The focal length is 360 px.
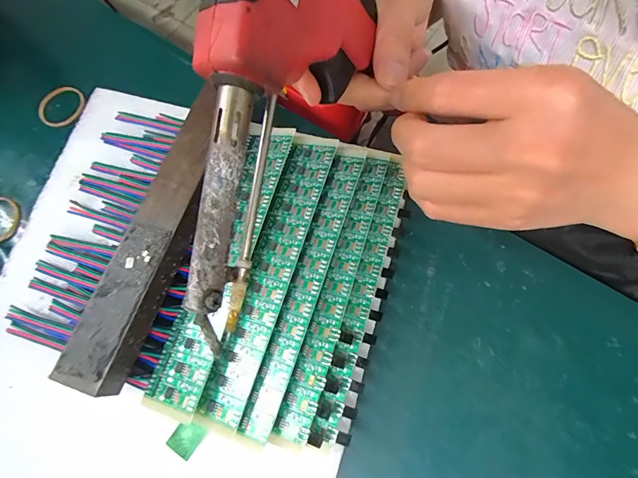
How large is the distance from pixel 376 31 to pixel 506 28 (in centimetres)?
9.5

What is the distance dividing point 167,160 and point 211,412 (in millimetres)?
138

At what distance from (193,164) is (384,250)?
118 millimetres

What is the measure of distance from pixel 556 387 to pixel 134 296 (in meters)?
0.223

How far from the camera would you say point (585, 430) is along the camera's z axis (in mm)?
175

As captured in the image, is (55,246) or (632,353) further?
(55,246)

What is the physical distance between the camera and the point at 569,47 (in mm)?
191

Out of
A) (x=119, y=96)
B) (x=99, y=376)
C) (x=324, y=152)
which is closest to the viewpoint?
(x=99, y=376)

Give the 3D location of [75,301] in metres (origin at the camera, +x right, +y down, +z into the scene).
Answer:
(-0.139, 0.036, 0.223)

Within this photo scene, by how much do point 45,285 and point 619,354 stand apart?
32.6cm

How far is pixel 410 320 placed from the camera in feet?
0.666

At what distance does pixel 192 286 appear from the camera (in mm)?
138

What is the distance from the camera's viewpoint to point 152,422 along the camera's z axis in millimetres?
195

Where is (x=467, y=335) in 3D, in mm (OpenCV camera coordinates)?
(83, 54, 196)

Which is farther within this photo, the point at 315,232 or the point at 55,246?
the point at 55,246

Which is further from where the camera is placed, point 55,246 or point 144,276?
point 55,246

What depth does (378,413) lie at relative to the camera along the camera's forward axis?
190mm

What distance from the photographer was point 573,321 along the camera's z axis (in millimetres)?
192

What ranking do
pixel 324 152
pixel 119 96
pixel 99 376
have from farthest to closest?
pixel 119 96
pixel 324 152
pixel 99 376

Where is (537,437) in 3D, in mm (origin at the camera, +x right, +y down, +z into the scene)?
(113, 102, 178)

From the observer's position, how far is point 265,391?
18.2cm

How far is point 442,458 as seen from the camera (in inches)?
7.18

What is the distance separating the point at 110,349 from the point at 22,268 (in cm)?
9.9
